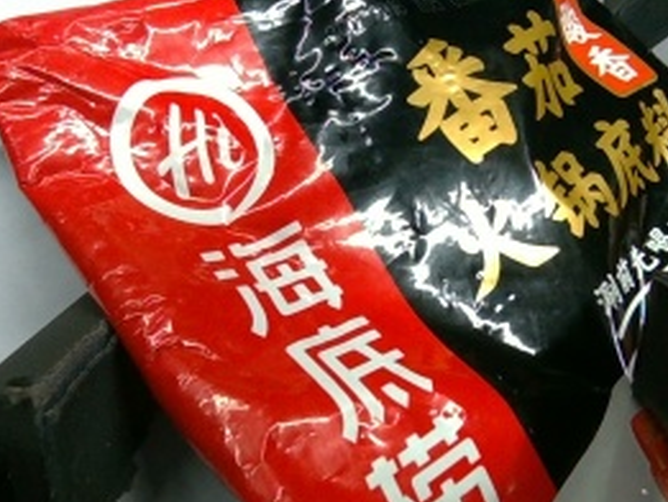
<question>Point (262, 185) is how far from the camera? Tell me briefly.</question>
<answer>I'd say 8.7 cm.</answer>
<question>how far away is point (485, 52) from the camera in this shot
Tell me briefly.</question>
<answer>Around 10.4 cm.</answer>
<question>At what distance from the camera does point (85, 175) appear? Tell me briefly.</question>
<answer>About 8.3 cm.</answer>
